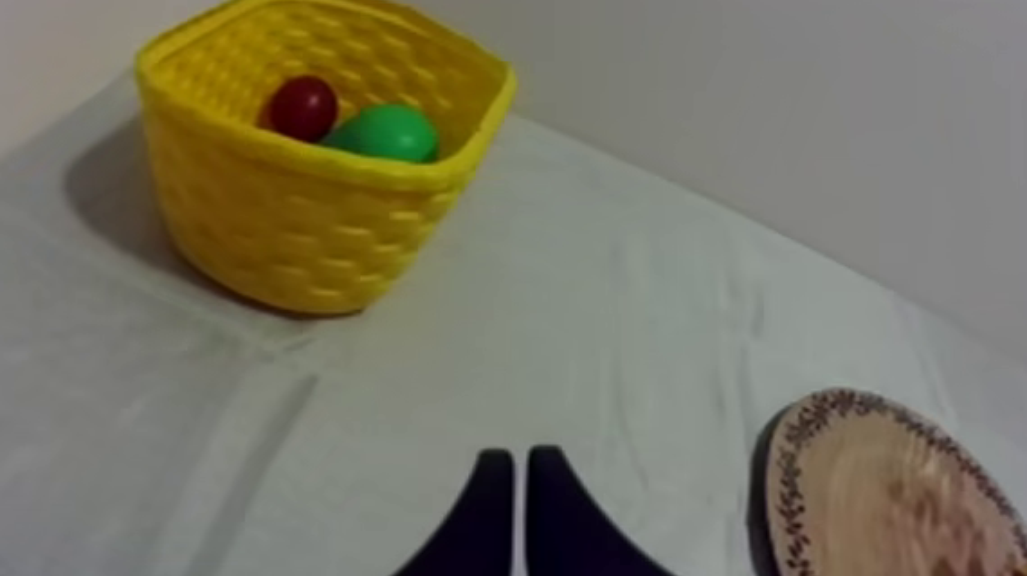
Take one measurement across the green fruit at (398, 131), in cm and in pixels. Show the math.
True size ≈ 6.3 cm
Edge pixels: (340, 123), (438, 137)
Apparent size = √((438 - 340)² + (137 - 123)²) = 99 px
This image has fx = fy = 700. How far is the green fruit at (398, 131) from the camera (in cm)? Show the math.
Depth = focal length × true size / apparent size = 700 × 6.3 / 99 = 44.5 cm
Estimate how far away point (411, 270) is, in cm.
42.4
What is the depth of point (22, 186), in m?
0.355
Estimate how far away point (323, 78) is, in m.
0.456
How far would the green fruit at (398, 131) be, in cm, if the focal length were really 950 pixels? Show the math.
Depth = focal length × true size / apparent size = 950 × 6.3 / 99 = 60.5 cm
